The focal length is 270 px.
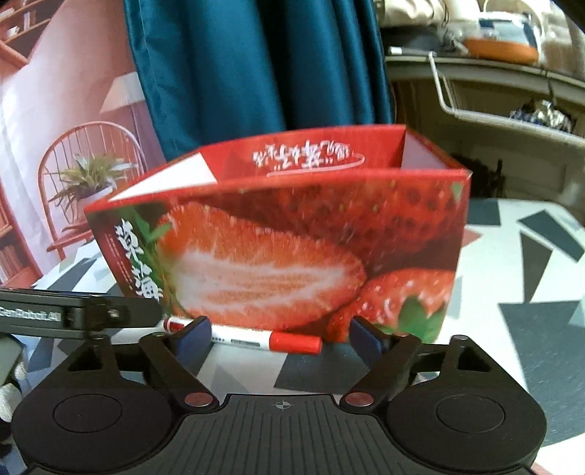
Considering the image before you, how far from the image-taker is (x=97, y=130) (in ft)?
2.317

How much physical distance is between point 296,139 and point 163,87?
0.936ft

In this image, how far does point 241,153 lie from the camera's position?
36.6 centimetres

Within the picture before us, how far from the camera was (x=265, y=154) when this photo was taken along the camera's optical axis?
356 mm

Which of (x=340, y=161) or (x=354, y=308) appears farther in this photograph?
(x=340, y=161)

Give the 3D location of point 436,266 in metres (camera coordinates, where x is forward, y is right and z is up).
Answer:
(0.140, 0.090, -0.007)

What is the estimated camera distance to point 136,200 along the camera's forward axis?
17.9 centimetres

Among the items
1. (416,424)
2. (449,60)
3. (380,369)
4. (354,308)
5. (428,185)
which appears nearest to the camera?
(416,424)

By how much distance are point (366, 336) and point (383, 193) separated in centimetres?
7.0

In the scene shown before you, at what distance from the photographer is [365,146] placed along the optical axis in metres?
0.311

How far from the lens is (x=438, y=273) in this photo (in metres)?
0.141

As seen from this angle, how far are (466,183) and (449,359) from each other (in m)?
0.091

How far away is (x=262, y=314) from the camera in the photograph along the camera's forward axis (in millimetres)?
200

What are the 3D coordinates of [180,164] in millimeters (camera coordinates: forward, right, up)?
(341, -136, 123)

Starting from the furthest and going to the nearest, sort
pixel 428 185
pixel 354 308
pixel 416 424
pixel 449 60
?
1. pixel 449 60
2. pixel 354 308
3. pixel 428 185
4. pixel 416 424

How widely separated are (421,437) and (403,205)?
0.368ft

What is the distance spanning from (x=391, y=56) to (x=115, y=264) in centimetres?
52.9

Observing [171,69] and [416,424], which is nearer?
[416,424]

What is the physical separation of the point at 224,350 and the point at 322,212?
138 mm

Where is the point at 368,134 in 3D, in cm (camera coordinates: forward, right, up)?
(30.3, 10.9, 14.9)

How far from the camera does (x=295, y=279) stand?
17.3cm

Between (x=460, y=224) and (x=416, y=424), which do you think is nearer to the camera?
(x=416, y=424)

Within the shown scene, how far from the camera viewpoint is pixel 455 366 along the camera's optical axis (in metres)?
0.063
